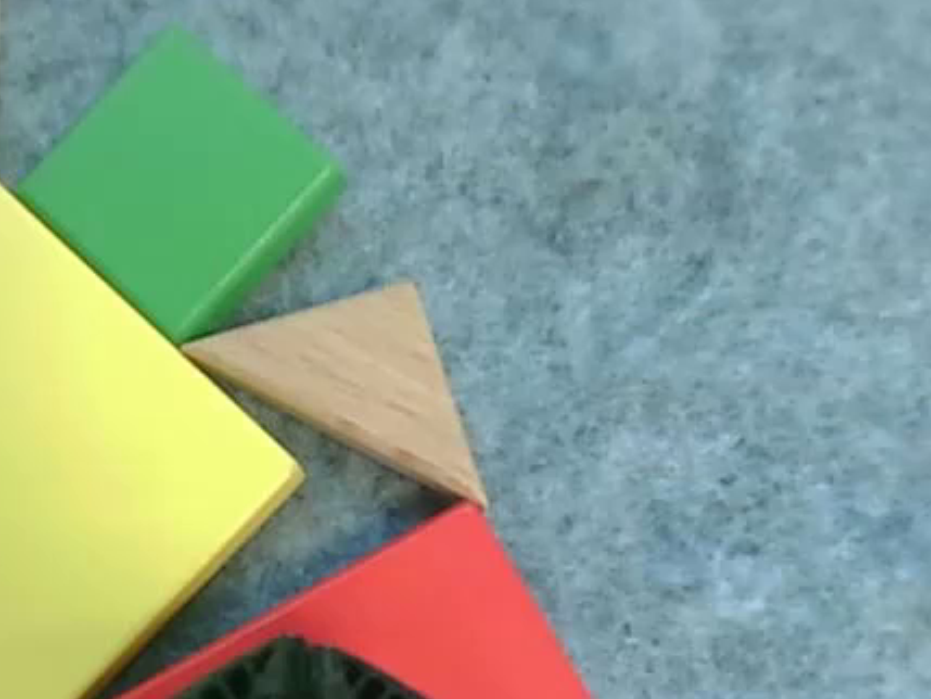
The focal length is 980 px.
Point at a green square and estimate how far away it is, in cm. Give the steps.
Location: (181, 187)
Opposite edges: (101, 275), (263, 99)
Span in the image = sqrt((263 - 101)^2 + (275 - 99)^2) = 239 px
Physical span: about 3.5 cm
Distance = focal length * physical span / span in the image = 980 * 3.5 / 239 = 14.4 cm
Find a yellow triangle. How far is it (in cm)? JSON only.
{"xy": [113, 476], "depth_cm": 13.5}
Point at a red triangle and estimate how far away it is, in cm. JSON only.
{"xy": [437, 611], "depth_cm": 12.9}
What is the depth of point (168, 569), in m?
0.13
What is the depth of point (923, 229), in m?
0.15
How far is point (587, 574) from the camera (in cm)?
14.1
